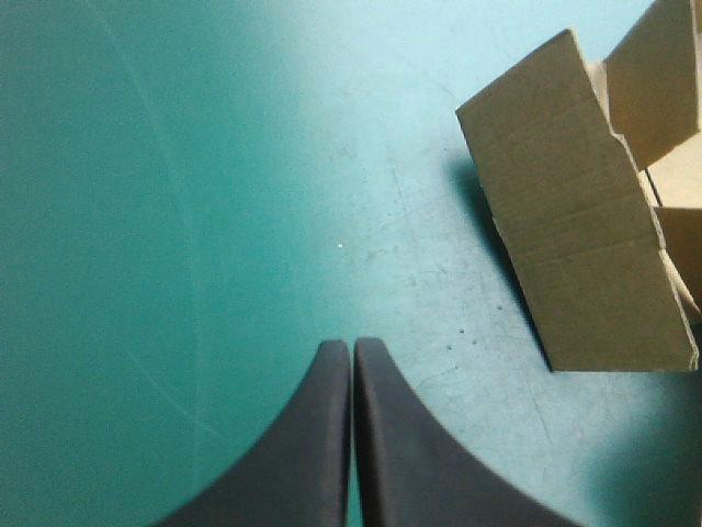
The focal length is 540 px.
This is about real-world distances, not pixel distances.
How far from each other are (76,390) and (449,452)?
293 millimetres

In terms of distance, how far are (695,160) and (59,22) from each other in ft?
1.434

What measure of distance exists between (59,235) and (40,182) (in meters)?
0.037

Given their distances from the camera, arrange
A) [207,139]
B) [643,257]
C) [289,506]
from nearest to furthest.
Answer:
[289,506], [643,257], [207,139]

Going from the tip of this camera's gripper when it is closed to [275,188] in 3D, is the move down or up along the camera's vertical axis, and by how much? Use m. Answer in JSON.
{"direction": "up", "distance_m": 0.063}

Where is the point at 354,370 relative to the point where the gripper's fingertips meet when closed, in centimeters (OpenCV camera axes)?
(0.0, -0.7, -1.9)

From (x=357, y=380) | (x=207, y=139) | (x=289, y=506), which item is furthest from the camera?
(x=207, y=139)

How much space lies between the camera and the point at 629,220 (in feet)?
0.854

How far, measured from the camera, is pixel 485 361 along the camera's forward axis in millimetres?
334

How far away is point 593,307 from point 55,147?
334 millimetres

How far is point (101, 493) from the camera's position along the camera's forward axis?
29.5 cm

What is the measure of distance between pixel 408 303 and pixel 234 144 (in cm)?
15.4

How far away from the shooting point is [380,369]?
100 mm

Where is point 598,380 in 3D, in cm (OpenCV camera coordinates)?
(15.2, 8.7, 33.1)

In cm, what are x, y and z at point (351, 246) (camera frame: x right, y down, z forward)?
(0.3, 0.6, 34.8)

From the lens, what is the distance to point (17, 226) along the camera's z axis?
33.1 centimetres

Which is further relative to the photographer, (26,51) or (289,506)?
(26,51)

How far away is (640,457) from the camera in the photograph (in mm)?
318

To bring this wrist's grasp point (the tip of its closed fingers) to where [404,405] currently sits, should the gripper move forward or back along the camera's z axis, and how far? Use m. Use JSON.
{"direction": "back", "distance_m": 0.033}

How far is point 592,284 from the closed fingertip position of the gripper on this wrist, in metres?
0.211

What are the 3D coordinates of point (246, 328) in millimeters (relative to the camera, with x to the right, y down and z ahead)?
(-61, 56, 328)

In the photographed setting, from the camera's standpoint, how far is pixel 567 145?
27.2 cm

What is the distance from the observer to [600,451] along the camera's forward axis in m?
0.320

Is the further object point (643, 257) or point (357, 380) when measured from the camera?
point (643, 257)

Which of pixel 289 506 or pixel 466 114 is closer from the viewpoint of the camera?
pixel 289 506

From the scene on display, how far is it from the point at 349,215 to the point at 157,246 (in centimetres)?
12.1

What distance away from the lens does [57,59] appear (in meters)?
0.364
